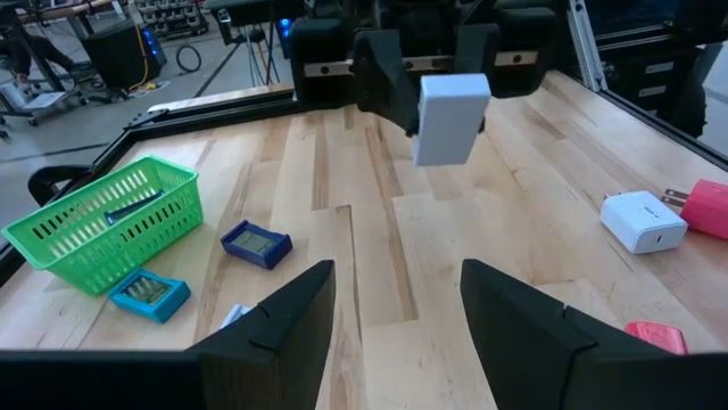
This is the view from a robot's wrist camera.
[request] Going sideways from the right border of the picture to the blue charger near 150,295, would the path cross the white charger near 643,222's horizontal position?
A. no B. yes
[reply] B
[request] Would the blue charger near 150,295 take up more of the picture if it were relocated to the white plug block near 456,92's position?
A. no B. yes
[reply] B
[request] Turn the image upside down: which of the blue charger near 150,295 or the white charger near 643,222 would now appear lower?
A. the white charger B. the blue charger
[reply] A
[request] An instruction says 'move ___ from the white charger near 643,222 to reach the blue charger near 150,295' in the camera's view. Which word would make it wrong, right or left?
A. left B. right
[reply] B
[request] Towing the white plug block near 456,92 and the white charger near 643,222 away from the lens together, is the white charger near 643,222 the trailing one?
A. yes B. no
[reply] B
